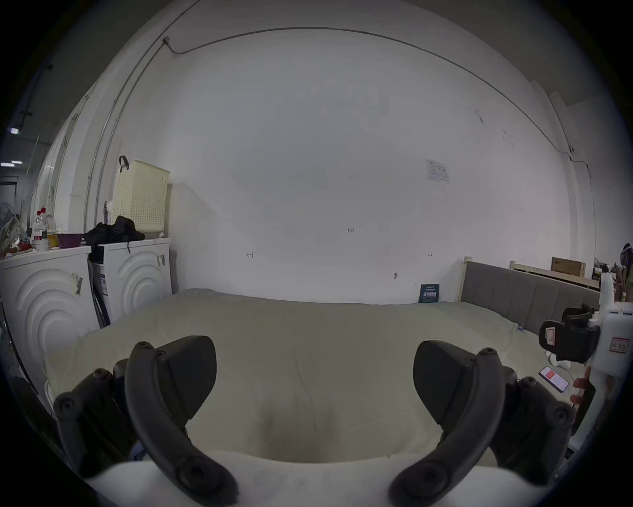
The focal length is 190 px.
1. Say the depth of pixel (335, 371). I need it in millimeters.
The camera is 503 mm from pixel (335, 371).
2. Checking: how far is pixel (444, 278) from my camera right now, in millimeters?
Around 1223 mm.
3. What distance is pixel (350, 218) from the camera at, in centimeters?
Depth: 117.4 cm.
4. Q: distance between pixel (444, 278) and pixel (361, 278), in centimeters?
approx 68.8 cm
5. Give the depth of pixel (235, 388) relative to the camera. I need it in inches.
The depth is 15.0 in.
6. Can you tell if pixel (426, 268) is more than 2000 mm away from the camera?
No.
